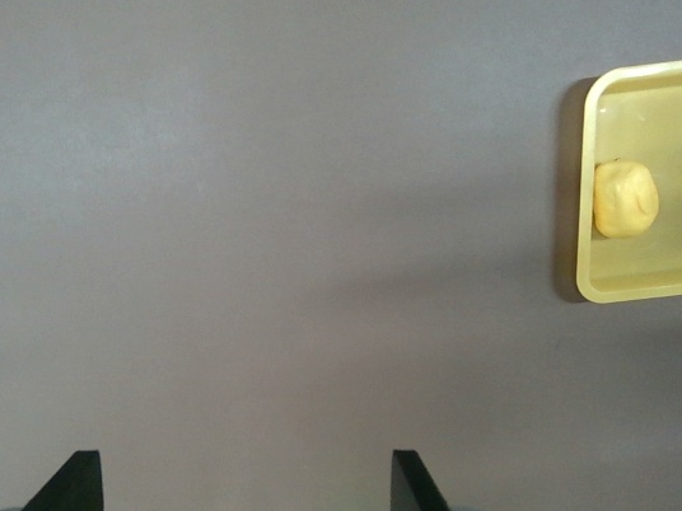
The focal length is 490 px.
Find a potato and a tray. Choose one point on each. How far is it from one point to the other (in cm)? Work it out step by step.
Potato: at (624, 198), depth ≈ 53.3 cm
Tray: at (588, 176), depth ≈ 54.6 cm
Difference in the image plane ≈ 4.2 cm
Depth difference = 54.6 - 53.3 = 1.3 cm
Total distance = √(difference in the image plane² + depth difference²) = √(4.2² + 1.3²) = 4.4 cm
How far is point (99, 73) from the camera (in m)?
0.547
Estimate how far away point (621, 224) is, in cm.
54.2
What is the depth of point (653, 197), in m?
0.531
